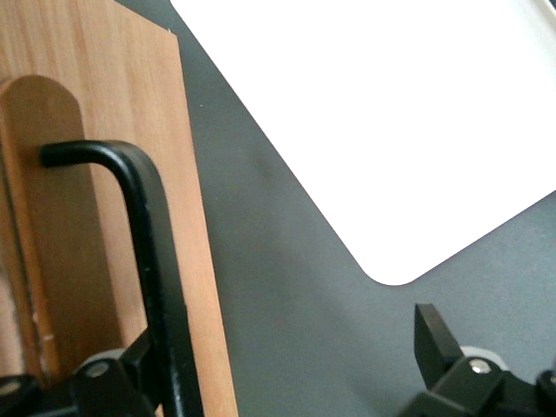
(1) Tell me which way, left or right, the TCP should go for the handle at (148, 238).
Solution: left
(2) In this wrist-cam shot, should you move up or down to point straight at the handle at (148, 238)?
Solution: up
